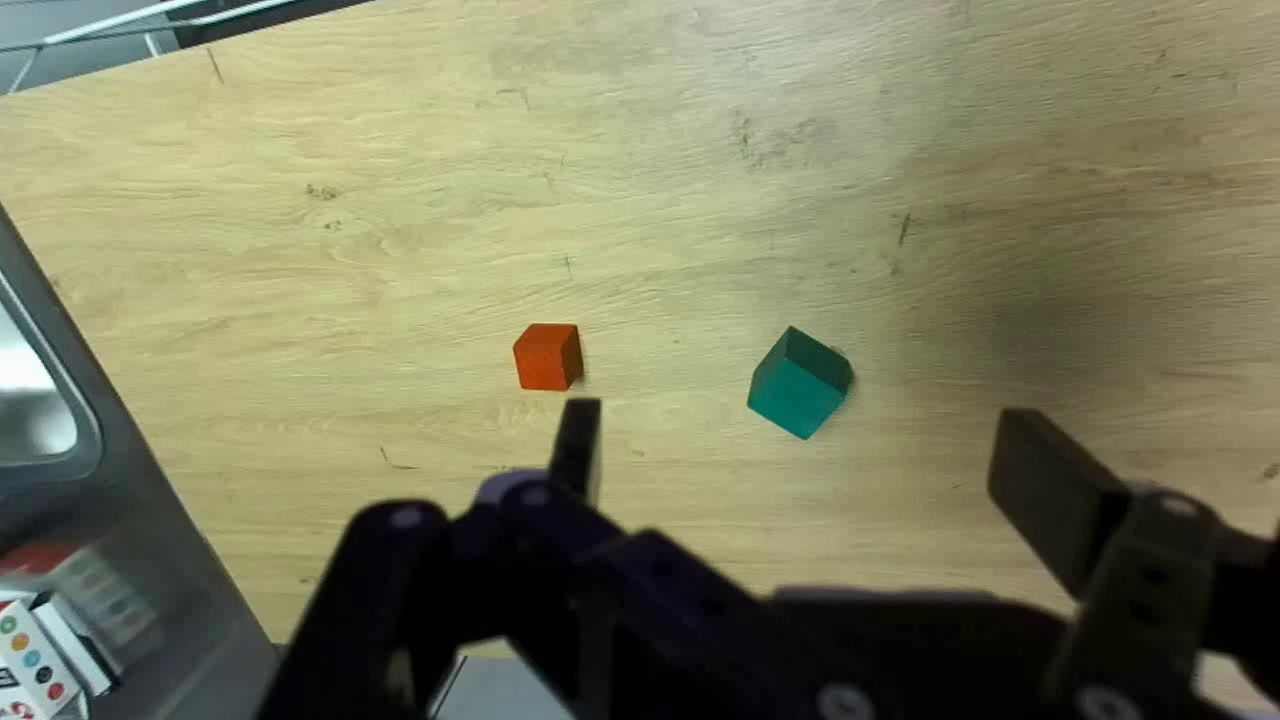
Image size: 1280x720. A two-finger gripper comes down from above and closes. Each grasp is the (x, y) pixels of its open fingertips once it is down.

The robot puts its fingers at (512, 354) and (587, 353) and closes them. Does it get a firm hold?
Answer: Yes

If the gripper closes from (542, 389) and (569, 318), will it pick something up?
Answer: Yes

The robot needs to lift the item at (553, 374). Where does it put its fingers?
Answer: [[507, 331], [590, 381]]

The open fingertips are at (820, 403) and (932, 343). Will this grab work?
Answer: No

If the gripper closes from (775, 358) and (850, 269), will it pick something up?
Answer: No

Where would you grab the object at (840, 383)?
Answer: [[751, 339], [848, 411]]

